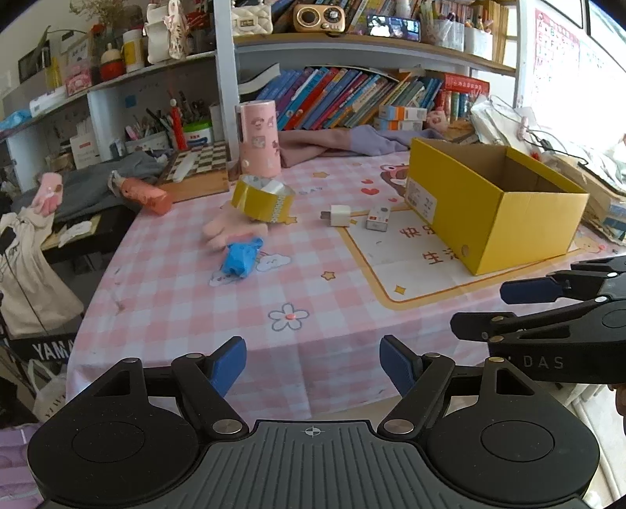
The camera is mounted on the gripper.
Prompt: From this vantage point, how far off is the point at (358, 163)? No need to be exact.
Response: 64 cm

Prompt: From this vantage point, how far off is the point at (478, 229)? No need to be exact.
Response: 30 cm

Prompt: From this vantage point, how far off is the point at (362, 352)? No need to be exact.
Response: 29 cm

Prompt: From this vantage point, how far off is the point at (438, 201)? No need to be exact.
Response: 38 cm

